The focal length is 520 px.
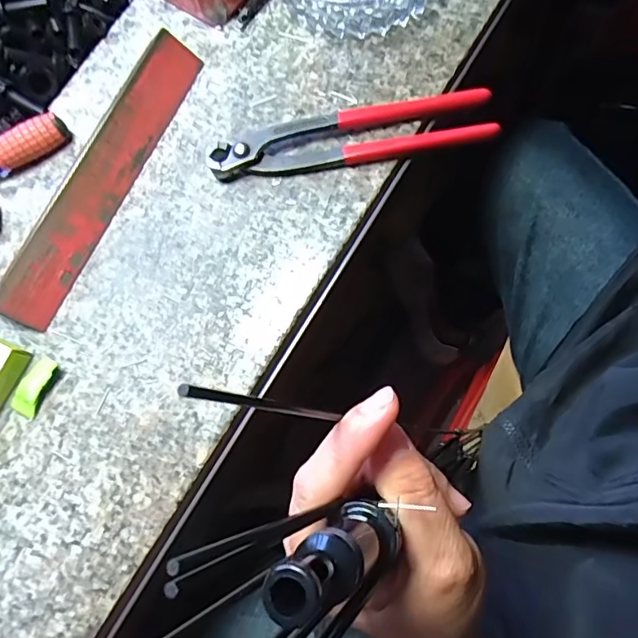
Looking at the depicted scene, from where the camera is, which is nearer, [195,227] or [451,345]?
[195,227]

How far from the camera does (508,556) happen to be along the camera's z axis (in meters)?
0.314

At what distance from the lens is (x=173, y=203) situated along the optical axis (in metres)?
0.376

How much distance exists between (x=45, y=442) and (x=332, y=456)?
0.832ft

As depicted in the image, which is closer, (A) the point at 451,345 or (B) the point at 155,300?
(B) the point at 155,300

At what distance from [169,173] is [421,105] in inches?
7.37

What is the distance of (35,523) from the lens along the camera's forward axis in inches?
12.94

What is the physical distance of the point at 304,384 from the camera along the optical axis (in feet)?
3.160

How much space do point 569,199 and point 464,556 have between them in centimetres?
40.9

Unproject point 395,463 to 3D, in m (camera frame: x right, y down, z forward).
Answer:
(0.027, 0.052, 0.182)

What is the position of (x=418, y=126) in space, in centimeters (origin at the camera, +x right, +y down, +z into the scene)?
(7.1, -13.7, 36.7)

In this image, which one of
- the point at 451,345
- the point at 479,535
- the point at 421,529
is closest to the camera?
the point at 421,529

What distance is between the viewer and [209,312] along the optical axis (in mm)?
351

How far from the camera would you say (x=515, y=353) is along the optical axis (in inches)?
21.69

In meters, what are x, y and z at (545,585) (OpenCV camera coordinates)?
(0.131, 0.155, 0.290)

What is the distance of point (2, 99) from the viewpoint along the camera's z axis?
1.320 ft

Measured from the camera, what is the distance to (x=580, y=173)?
487 millimetres

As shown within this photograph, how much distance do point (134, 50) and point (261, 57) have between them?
0.343 feet

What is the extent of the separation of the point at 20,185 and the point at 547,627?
462mm

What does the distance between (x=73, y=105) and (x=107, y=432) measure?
25.4 centimetres

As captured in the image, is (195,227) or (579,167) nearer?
(195,227)

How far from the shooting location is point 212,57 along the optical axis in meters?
0.406

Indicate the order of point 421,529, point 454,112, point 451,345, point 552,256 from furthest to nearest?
point 451,345
point 552,256
point 454,112
point 421,529
